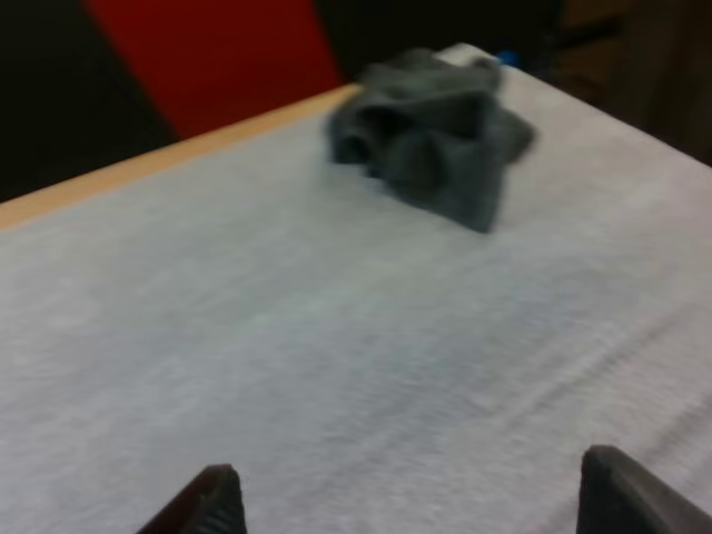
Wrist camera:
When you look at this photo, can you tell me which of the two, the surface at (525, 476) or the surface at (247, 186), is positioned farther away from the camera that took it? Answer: the surface at (247, 186)
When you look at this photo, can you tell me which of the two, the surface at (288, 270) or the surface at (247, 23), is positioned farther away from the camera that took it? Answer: the surface at (247, 23)
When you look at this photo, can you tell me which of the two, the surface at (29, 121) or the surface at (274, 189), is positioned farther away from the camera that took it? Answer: the surface at (29, 121)
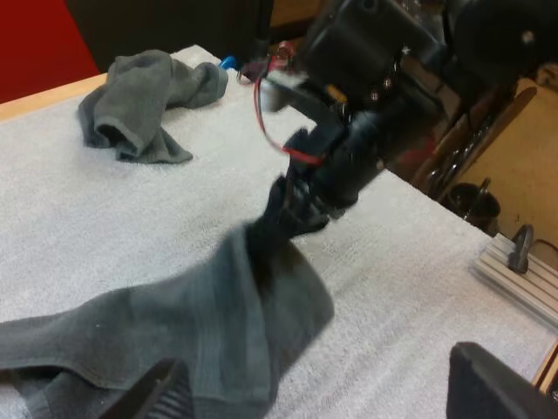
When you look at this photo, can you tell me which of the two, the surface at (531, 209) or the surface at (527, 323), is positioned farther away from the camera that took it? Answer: the surface at (531, 209)
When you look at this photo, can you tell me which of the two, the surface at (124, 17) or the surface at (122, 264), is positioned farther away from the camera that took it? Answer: the surface at (124, 17)
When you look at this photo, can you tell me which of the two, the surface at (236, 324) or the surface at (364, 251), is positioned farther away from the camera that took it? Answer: the surface at (364, 251)
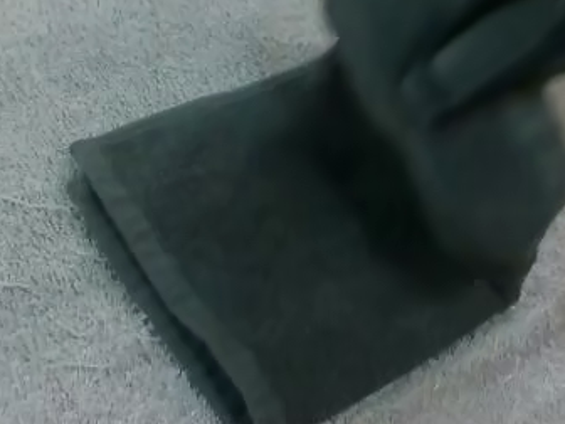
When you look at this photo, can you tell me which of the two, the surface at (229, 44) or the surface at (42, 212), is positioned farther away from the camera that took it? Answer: the surface at (229, 44)
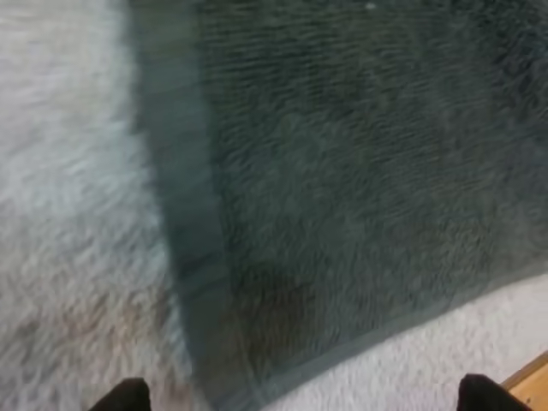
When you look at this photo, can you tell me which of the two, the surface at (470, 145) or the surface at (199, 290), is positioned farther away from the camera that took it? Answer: the surface at (470, 145)
